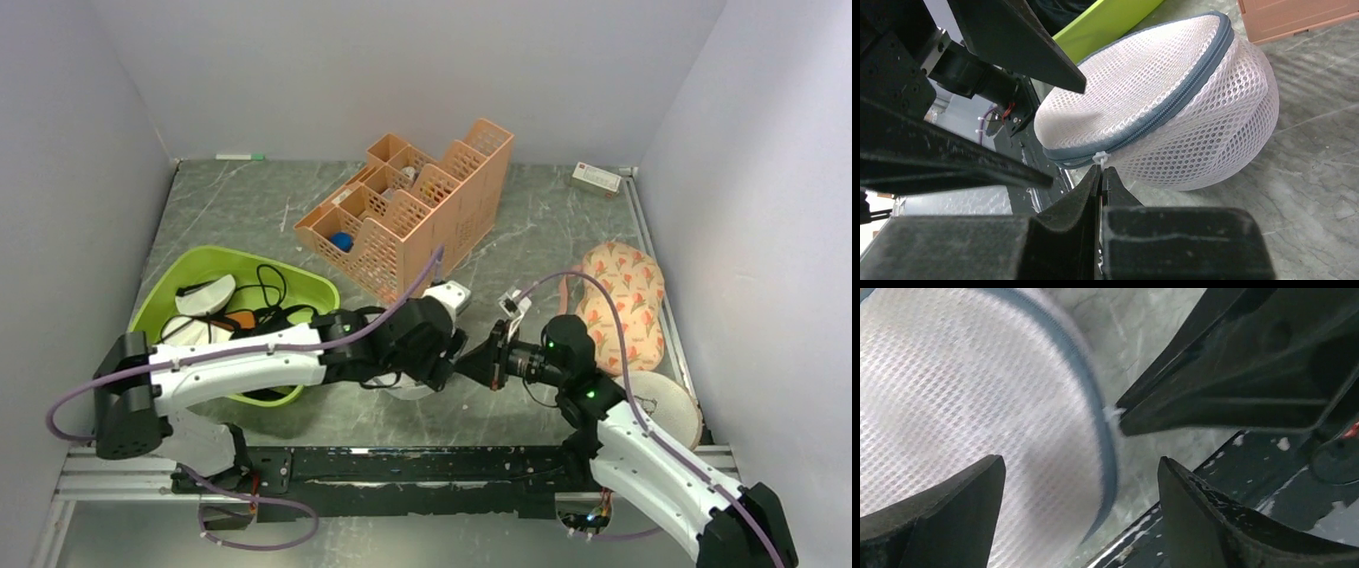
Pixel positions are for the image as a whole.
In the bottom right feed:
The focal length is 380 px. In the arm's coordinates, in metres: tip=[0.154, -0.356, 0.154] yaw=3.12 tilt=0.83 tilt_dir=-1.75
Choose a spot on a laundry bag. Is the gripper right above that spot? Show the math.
Laundry bag: at (946, 381)
Spot straight below the gripper: (1077, 457)
Offset right in the picture ≈ -0.058 m
Offset up in the picture ≈ 0.032 m
Picture right, in the arm's axes = (cos(yaw), sin(yaw)) = (cos(3.12), sin(3.12)) = (-1.000, 0.022)
Picture up, in the arm's axes = (-sin(yaw), cos(yaw)) = (-0.022, -1.000)
Move = offset right · picture right + offset up · picture up = -0.058 · (-1.000, 0.022) + 0.032 · (-0.022, -1.000) = (0.057, -0.033) m
New position = tip + move = (0.154, -0.356) + (0.057, -0.033) = (0.211, -0.389) m
Distance to move = √(0.057² + (-0.033)²) = 0.066 m
Lined up (within 0.02 m)? 0.066 ≥ 0.02, so no
